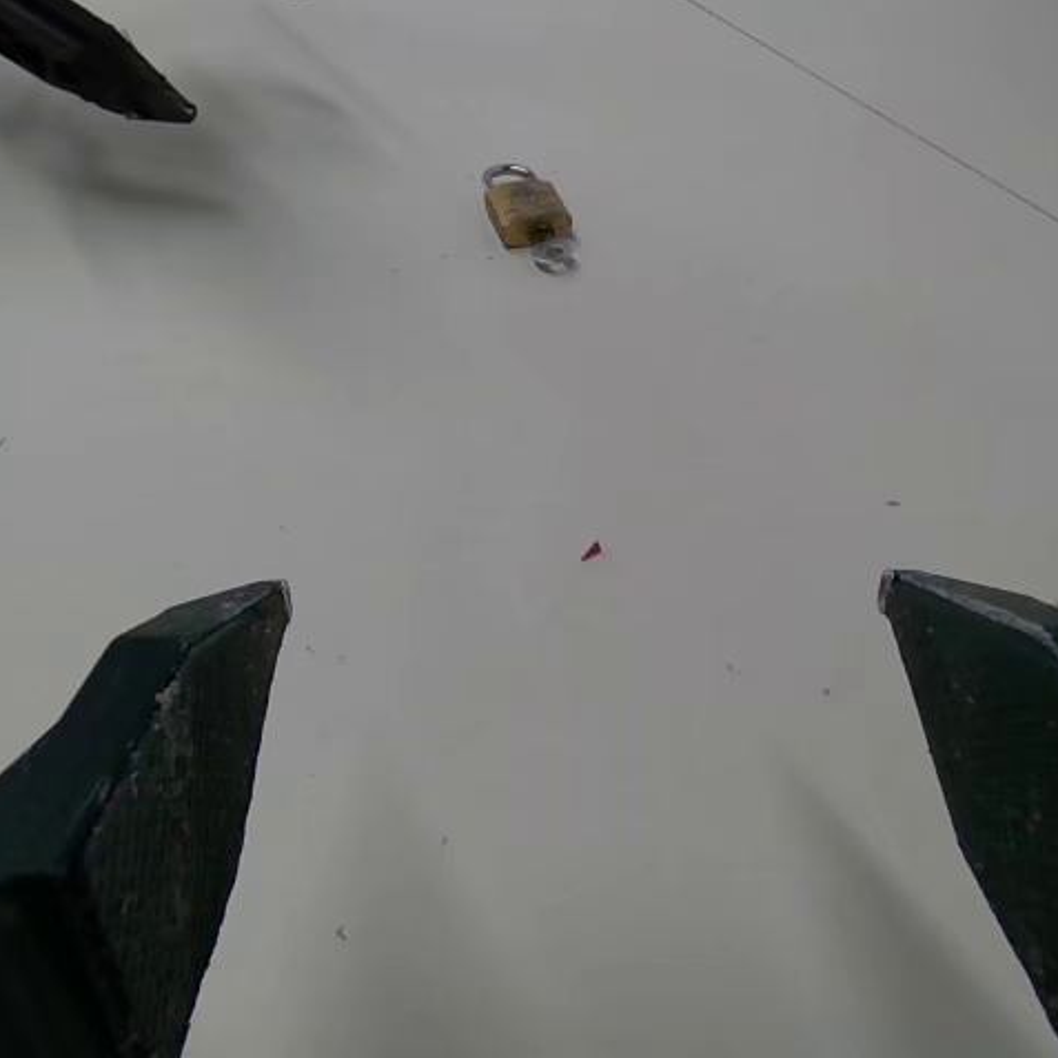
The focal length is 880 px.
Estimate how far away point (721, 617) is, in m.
0.186
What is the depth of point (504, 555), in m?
0.196
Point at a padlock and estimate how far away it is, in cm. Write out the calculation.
Pixel: (526, 214)
Edge pixels: (489, 211), (558, 194)
Span in pixels = sqrt((558 - 489)^2 + (211 - 194)^2) = 71 px
True span ≈ 2.3 cm
Distance from the camera = focal length * true span / span in pixels = 880 * 2.3 / 71 = 28.5 cm
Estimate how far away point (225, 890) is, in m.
0.082
